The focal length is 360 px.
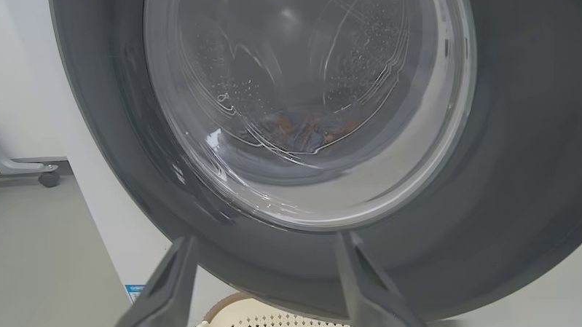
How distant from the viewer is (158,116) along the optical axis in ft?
1.393

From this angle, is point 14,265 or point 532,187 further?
point 14,265

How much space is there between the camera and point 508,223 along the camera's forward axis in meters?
0.276

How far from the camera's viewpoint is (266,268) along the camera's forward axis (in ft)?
1.432

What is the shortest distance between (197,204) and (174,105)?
12.5cm

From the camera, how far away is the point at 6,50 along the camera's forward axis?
99.8cm

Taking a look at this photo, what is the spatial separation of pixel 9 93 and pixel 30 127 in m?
0.119

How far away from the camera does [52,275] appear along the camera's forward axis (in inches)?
29.88

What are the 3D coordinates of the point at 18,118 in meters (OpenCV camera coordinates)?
(-0.884, -0.151, 1.092)

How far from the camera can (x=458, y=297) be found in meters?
0.303

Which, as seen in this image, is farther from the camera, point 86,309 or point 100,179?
point 86,309

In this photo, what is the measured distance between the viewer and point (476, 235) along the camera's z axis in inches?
11.59

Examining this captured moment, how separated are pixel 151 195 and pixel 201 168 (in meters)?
0.073

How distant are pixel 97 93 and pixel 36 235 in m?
0.740

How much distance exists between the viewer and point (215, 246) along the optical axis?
44.5cm

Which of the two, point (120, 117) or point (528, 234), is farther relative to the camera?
point (120, 117)

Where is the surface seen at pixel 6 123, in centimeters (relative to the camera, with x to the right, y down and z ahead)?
(-93.5, -13.7, 110.1)

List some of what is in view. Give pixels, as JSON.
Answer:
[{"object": "clothes", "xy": [315, 127]}]
